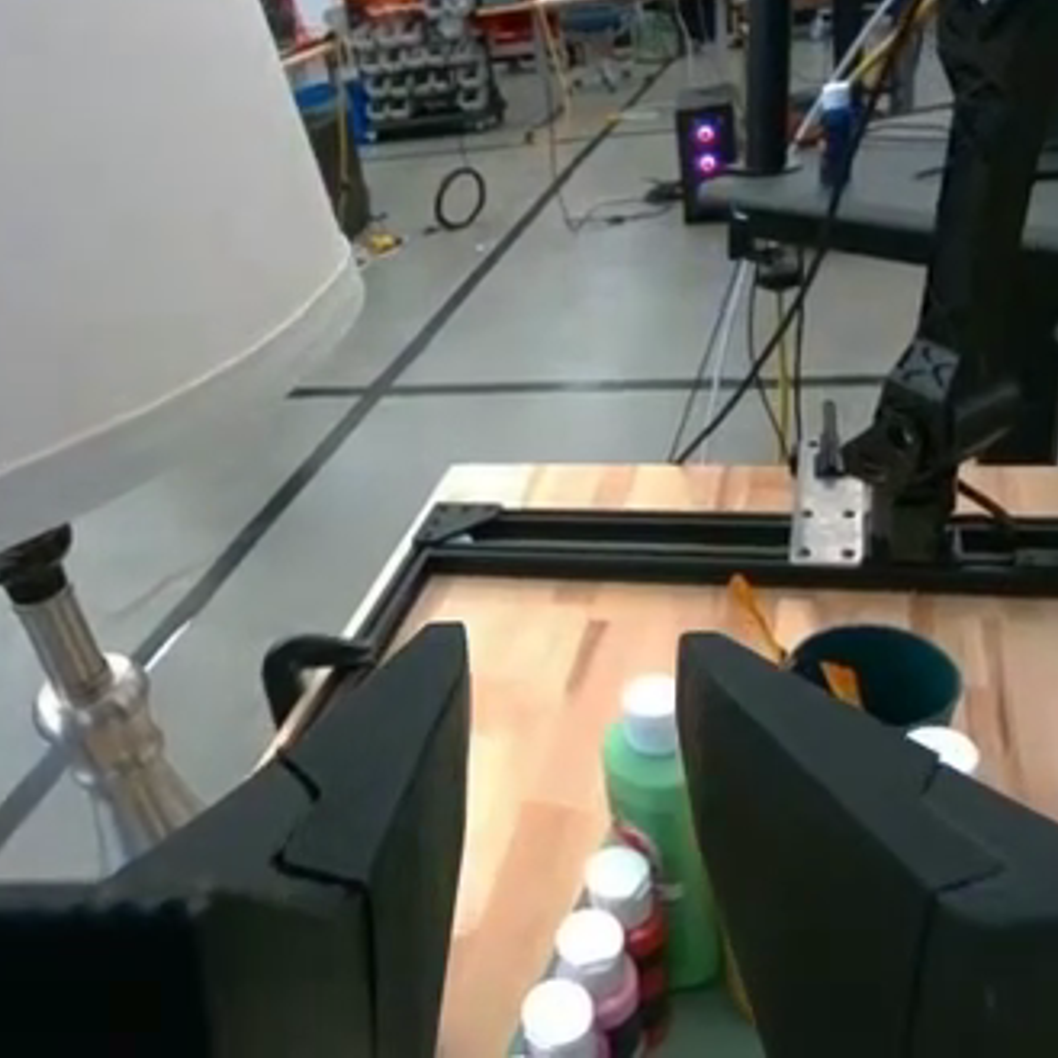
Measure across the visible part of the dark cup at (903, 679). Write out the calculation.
Actual size ≈ 7.2 cm
Opposite edges: (816, 636), (954, 705)
Apparent size = sqrt((954 - 816)^2 + (705 - 636)^2) = 154 px
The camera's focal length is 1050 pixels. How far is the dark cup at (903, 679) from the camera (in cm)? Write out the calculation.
Depth = focal length * actual size / apparent size = 1050 * 7.2 / 154 = 49.1 cm
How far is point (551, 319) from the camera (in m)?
3.64
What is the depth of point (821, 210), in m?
1.12
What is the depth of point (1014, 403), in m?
0.67
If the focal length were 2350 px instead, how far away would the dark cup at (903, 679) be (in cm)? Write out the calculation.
Depth = focal length * actual size / apparent size = 2350 * 7.2 / 154 = 109.9 cm
